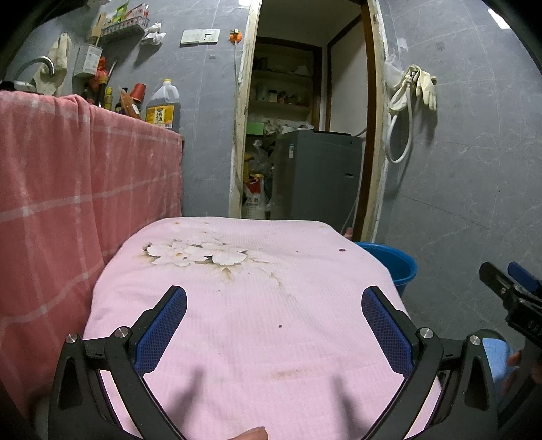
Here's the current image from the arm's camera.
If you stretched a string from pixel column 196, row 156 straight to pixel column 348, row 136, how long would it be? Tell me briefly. Roughly 100.4 centimeters in a straight line.
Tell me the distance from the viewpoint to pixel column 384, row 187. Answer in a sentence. The camera is 97.1 centimeters from pixel column 384, row 187.
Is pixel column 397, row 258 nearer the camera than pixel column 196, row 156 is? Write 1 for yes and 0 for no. 1
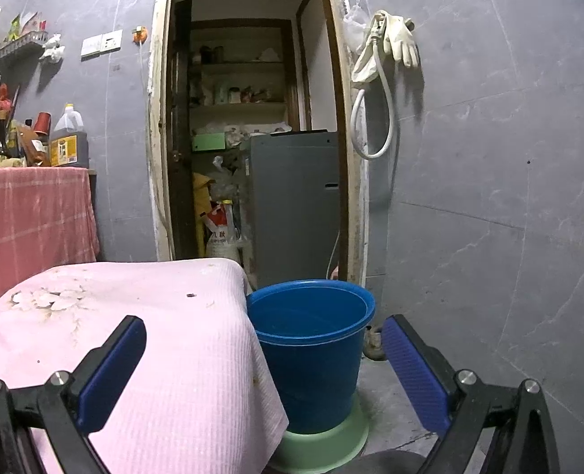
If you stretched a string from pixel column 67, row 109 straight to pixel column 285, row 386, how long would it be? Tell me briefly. Roughly 104.8 centimeters in a straight line.
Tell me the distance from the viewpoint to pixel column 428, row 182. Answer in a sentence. The camera is 77.0 centimeters from pixel column 428, row 182.
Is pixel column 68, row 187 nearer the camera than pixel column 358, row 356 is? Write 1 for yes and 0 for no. 0
